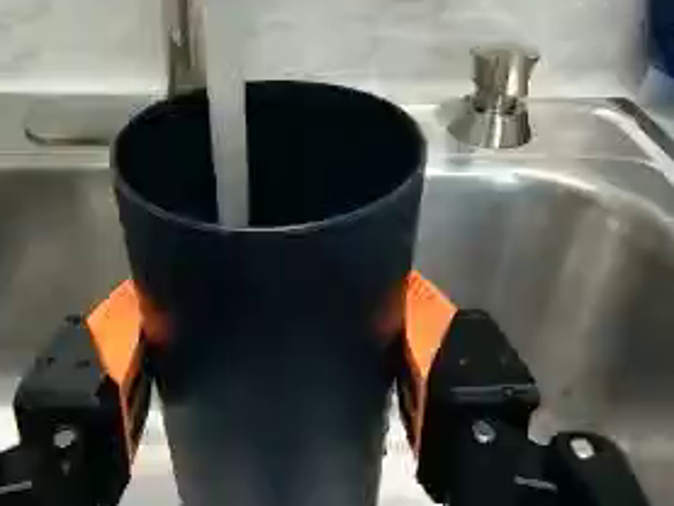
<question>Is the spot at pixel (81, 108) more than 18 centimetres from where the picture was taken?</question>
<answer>Yes.</answer>
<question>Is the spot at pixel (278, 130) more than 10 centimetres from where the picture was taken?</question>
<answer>Yes.</answer>
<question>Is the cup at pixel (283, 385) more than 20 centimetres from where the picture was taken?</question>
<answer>No.</answer>
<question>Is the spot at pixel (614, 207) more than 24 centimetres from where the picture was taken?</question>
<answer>Yes.</answer>
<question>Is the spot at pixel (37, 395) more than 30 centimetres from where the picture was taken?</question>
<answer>No.</answer>
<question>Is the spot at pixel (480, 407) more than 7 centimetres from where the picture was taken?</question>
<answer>Yes.</answer>
